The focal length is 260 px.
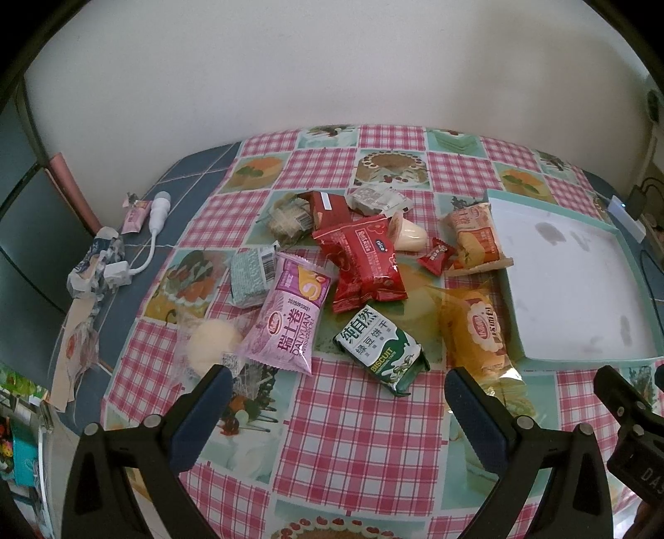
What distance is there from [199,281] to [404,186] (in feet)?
1.02

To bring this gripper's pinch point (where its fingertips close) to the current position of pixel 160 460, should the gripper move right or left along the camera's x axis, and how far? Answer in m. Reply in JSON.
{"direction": "left", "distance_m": 0.046}

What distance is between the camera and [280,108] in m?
0.47

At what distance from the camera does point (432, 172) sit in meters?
0.36

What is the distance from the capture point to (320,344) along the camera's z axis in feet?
0.75

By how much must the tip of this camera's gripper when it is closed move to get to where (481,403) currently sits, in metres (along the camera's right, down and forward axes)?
(0.050, 0.004, -0.059)

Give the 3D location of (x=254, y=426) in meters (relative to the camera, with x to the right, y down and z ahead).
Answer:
(-0.071, 0.116, 0.190)

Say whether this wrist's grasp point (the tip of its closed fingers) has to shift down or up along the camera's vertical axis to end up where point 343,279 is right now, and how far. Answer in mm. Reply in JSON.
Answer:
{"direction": "up", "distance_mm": 46}

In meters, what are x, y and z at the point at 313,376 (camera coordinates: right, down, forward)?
(-0.020, 0.073, 0.213)

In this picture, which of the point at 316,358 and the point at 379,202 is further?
the point at 379,202

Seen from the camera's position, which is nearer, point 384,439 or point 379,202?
point 384,439

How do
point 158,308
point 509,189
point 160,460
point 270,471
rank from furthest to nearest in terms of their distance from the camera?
point 509,189 > point 158,308 > point 270,471 > point 160,460

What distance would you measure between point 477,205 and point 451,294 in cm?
12.6

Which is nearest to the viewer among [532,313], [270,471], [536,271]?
[270,471]

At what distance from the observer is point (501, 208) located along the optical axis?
285mm

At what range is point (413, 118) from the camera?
43.7cm

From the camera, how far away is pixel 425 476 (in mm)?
149

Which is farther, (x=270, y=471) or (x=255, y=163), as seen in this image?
(x=255, y=163)

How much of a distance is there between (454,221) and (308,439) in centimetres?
25.6

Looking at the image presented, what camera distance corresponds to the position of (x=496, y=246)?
0.20m

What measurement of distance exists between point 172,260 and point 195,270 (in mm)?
63

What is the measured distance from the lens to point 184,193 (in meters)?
0.45

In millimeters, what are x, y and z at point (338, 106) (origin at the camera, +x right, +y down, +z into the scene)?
(6, -403, 452)

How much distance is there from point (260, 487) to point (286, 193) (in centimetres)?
37.6

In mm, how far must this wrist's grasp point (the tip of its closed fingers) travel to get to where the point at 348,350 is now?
68

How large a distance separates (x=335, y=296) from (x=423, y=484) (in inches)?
7.13

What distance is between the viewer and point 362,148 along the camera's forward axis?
16.16 inches
